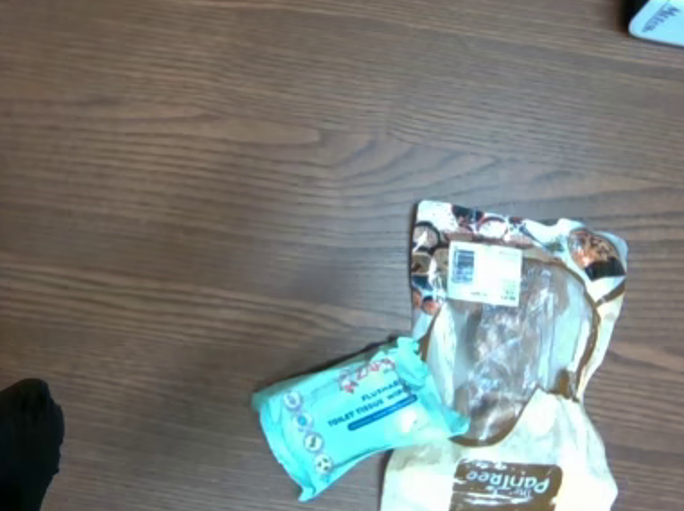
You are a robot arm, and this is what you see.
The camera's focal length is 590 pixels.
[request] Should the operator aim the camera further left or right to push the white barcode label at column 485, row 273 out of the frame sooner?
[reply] left
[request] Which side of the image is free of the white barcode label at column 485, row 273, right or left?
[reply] left
